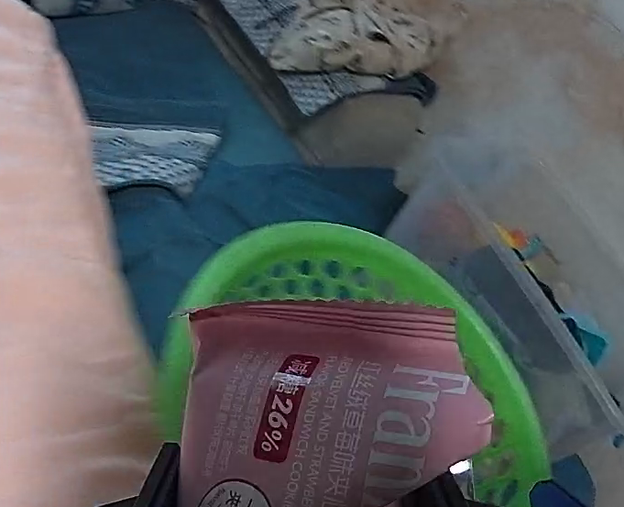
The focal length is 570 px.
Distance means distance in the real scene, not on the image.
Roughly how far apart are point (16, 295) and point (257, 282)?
0.480 ft

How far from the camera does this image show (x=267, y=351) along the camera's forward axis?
0.353 ft

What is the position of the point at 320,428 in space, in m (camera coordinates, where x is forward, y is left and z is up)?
(0.095, -0.002, -0.030)

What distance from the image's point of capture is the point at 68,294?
9.94 inches

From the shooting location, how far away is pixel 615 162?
2.599ft

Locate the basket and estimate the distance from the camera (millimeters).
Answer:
[326, 257], 368 millimeters

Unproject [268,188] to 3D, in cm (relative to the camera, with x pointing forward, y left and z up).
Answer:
(87.4, 6.6, 10.1)

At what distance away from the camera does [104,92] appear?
86.2 cm

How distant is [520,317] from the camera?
62.0cm

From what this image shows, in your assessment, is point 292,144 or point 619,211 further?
point 292,144

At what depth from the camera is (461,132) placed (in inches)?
39.52

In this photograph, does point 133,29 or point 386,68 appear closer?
point 386,68

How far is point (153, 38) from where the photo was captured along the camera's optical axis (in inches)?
41.28

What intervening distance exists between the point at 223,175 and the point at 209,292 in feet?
1.92

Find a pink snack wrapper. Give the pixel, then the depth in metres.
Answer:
(317,426), 0.096 metres

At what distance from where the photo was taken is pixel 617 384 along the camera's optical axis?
0.78 metres

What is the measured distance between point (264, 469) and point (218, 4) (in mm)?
1168

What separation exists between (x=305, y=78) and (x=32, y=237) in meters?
0.74

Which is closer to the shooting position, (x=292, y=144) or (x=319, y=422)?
(x=319, y=422)
